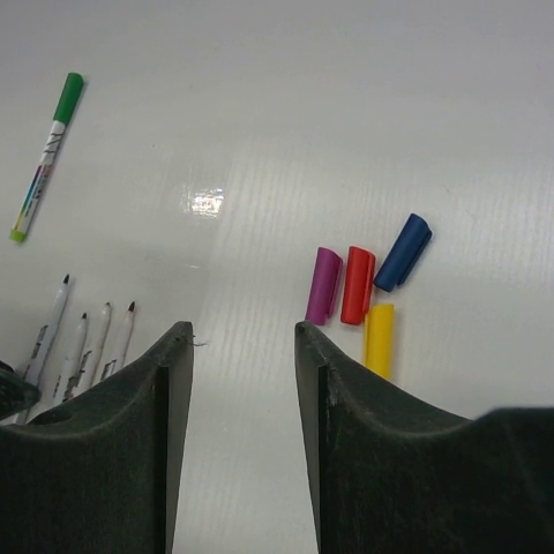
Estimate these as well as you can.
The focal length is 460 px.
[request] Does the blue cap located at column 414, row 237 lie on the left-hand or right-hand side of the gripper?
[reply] The answer is right.
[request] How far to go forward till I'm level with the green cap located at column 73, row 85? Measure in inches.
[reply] Around 10.5 in forward.
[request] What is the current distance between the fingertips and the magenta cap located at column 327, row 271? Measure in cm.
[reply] I estimate 10.8 cm.
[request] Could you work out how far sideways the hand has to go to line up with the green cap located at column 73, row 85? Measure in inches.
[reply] 5.4 in left, approximately.
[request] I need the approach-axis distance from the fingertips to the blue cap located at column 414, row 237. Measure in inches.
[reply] Approx. 3.2 in.
